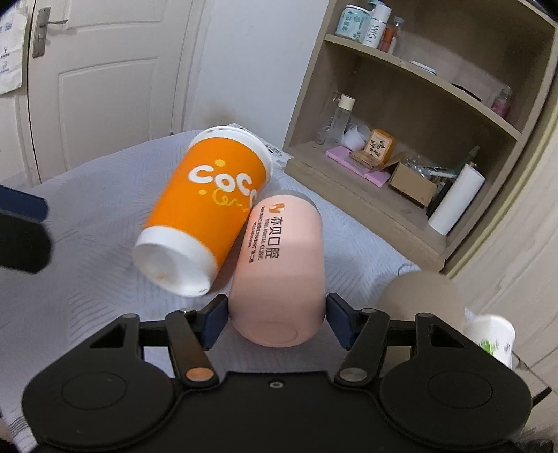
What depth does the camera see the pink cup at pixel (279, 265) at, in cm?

Estimated at 13.0 centimetres.

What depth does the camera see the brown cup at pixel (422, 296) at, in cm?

Estimated at 15.1 centimetres.

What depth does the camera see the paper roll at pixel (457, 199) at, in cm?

Estimated at 48.4 centimetres.

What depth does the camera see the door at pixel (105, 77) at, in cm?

Estimated at 76.6 centimetres.

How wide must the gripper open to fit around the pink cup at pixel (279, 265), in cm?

About 4.9 centimetres across.

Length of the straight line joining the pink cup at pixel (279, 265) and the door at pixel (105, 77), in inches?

My estimate is 47.4 inches.

